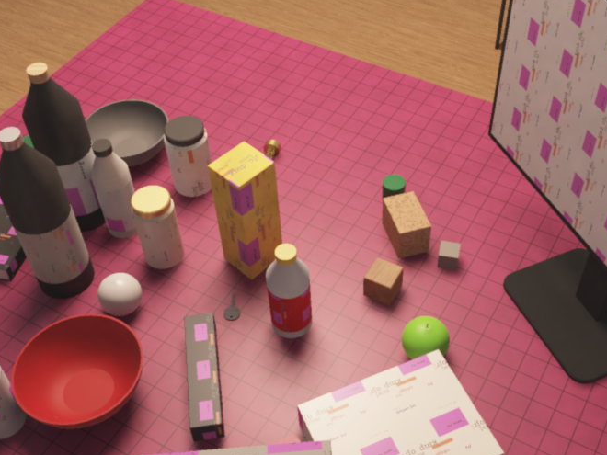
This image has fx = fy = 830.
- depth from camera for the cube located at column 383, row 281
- 1.28 m
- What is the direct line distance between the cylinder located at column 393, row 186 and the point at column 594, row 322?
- 0.40 m
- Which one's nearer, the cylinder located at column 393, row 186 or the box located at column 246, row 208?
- The box
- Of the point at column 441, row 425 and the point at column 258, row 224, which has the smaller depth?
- The point at column 441, row 425
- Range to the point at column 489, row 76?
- 2.78 m
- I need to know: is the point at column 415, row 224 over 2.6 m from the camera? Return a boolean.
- False
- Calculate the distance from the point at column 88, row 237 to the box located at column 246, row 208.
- 0.34 m
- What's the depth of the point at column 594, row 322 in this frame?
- 1.25 m
